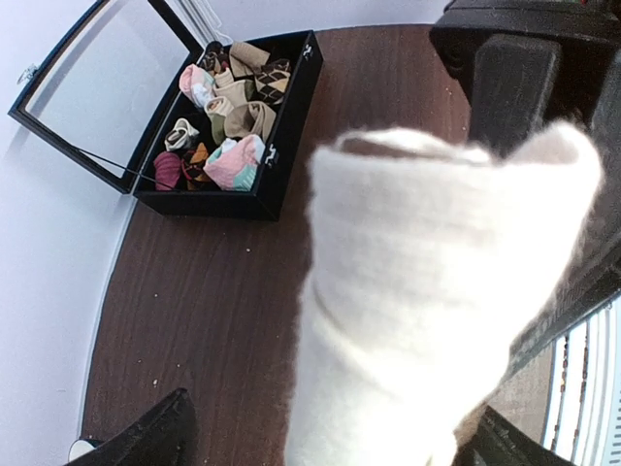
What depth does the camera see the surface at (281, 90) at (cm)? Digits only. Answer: 48.6
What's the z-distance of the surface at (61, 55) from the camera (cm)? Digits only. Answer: 32.2
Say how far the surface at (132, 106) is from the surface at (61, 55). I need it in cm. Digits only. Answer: 16.3
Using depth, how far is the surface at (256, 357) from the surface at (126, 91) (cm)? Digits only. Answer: 48.1
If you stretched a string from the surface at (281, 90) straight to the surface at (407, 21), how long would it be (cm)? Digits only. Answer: 33.9
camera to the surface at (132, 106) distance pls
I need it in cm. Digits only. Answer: 47.2
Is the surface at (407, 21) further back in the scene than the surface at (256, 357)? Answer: yes
